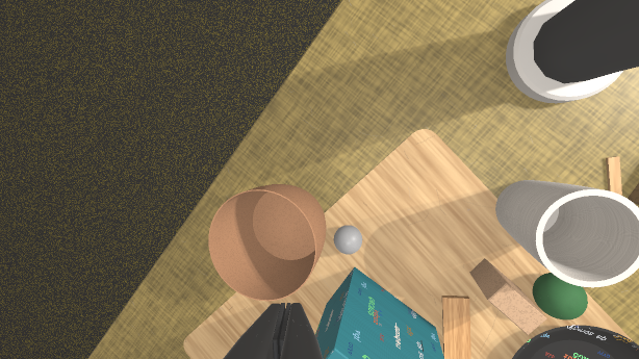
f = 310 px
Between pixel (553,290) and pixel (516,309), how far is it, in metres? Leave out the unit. 0.045
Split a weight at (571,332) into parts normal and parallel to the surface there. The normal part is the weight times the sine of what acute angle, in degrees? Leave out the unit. 58
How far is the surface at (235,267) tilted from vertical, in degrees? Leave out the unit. 2
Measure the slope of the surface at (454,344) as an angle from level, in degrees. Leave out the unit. 0
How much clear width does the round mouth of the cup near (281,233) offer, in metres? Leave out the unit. 0.096
